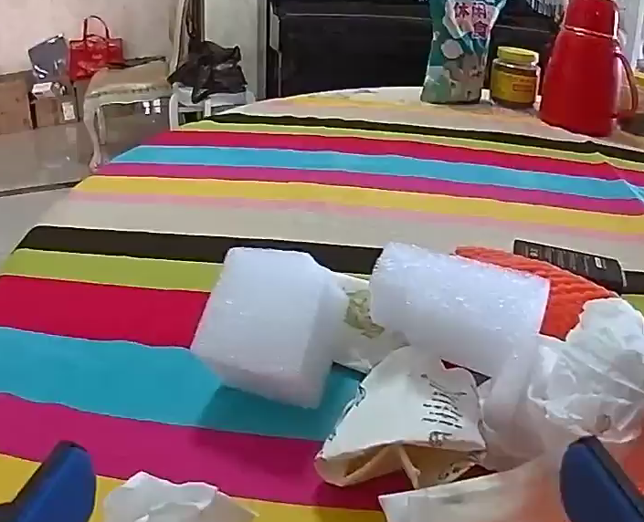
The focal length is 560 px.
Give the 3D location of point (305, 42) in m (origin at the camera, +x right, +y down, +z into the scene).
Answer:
(-0.072, -0.941, 2.299)

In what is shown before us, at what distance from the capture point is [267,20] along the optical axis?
2436mm

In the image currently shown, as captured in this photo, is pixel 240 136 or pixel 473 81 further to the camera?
pixel 473 81

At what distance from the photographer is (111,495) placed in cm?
19.5

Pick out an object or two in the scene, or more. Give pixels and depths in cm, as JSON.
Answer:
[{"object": "striped table", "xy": [423, 162], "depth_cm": 66.0}, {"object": "snack bag", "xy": [459, 39], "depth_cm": 88.3}, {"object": "red thermos", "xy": [586, 62], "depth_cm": 80.8}]

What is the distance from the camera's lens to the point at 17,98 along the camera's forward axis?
345.8cm

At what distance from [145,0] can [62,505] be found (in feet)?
13.842

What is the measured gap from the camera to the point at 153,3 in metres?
3.651

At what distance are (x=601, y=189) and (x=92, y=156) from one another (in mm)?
2732

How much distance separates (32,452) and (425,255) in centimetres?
22.7

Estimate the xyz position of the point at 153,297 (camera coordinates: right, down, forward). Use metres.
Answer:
(-0.120, 0.026, 0.390)

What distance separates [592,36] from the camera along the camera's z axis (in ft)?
2.596

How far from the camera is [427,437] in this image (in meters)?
0.225

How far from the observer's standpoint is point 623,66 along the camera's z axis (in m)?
0.817

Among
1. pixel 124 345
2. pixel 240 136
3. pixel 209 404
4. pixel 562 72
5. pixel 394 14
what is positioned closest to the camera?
pixel 209 404

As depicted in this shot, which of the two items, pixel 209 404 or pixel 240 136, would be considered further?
pixel 240 136

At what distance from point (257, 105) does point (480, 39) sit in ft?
1.306

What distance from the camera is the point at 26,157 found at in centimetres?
308.8
